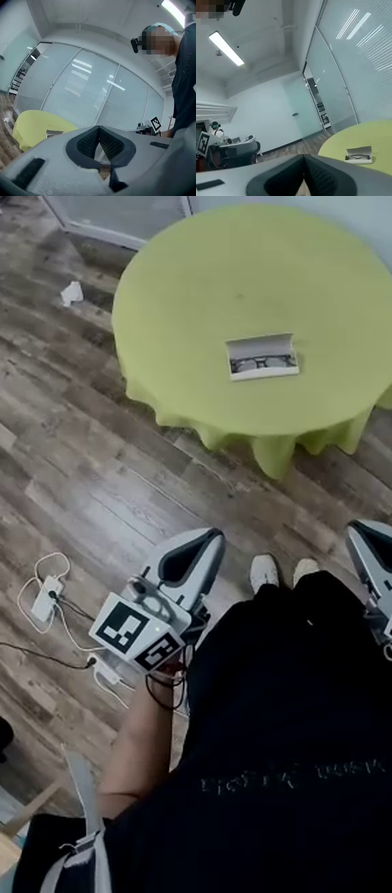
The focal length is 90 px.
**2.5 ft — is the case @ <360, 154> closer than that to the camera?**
Yes

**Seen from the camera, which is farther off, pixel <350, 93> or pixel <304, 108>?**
It would be pixel <304, 108>.

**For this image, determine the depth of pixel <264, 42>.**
I'd say 9.0 ft.

